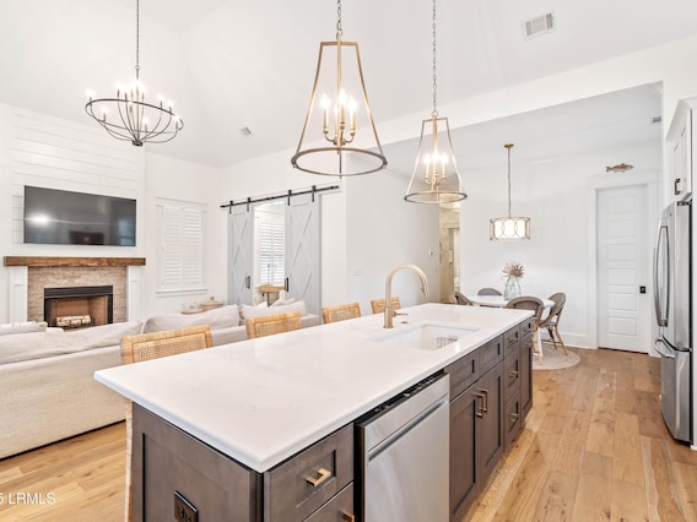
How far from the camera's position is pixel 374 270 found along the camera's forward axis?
5.96m

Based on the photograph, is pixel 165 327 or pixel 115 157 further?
pixel 115 157

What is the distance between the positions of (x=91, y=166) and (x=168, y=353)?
5096 mm

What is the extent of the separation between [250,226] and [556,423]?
5548 mm

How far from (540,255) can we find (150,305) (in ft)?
21.4

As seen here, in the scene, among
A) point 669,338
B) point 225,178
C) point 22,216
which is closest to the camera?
point 669,338

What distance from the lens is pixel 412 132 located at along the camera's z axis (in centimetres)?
472

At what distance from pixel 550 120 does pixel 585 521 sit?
3.90m

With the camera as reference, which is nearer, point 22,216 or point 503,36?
point 503,36

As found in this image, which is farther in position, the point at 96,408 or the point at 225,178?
the point at 225,178

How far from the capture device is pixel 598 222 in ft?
17.7

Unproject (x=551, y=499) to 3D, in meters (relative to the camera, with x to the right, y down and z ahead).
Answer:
(1.15, 1.35, 2.03)

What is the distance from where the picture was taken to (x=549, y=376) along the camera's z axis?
13.4ft

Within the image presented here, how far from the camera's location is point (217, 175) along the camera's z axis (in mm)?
7380

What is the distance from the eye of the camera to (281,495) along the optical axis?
824mm

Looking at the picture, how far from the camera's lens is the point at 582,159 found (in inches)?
213

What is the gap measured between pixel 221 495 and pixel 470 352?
1275mm

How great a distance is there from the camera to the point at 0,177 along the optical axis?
15.4 ft

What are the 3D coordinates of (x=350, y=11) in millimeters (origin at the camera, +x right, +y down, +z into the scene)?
(21, -2507, 3621)

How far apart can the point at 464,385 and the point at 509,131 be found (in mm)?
3907

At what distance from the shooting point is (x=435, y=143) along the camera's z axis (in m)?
2.56

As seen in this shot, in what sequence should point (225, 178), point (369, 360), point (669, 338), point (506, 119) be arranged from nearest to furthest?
point (369, 360) → point (669, 338) → point (506, 119) → point (225, 178)

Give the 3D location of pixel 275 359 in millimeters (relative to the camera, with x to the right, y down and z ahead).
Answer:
(-316, 429, 1572)
